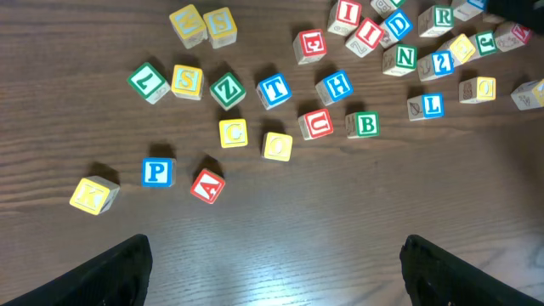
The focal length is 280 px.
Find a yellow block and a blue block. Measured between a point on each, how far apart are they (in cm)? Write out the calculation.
Yellow block: at (233, 127), depth: about 31.1 cm
Blue block: at (157, 167), depth: about 29.7 cm
Difference across the image: about 9.1 cm
Depth difference = 31.1 - 29.7 = 1.4 cm
Total distance = sqrt(difference across the image^2 + depth difference^2) = sqrt(9.1^2 + 1.4^2) = 9.2 cm
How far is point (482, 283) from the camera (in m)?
0.062
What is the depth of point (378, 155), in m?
0.375
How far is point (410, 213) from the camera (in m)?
0.383
